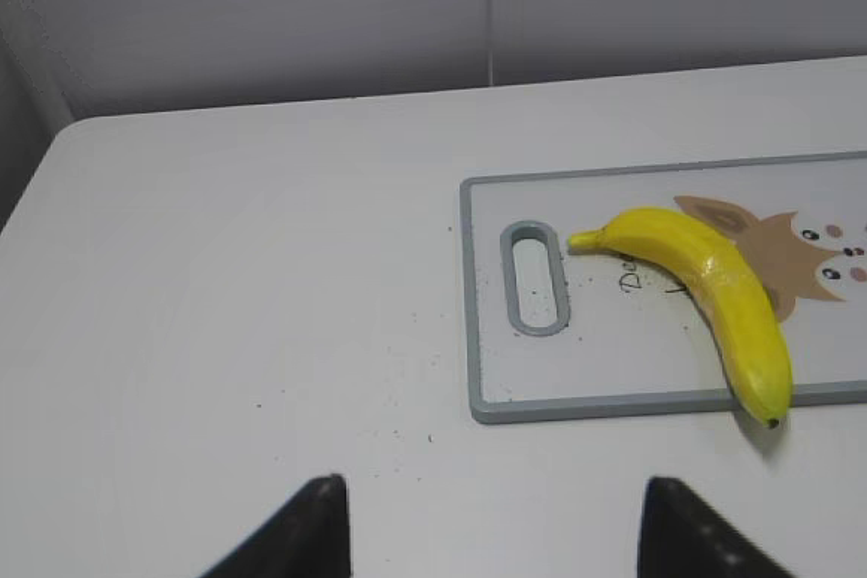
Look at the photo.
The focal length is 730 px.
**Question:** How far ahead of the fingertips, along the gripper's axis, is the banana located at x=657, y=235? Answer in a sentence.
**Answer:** The axial distance from the jaws to the banana is 378 millimeters.

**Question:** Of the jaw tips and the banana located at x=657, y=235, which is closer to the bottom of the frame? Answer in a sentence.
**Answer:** The jaw tips are nearer the bottom of the frame than the banana located at x=657, y=235.

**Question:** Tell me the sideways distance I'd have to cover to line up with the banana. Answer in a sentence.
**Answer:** Lining my fingers up with the banana takes a sideways move of 115 millimeters to the right.

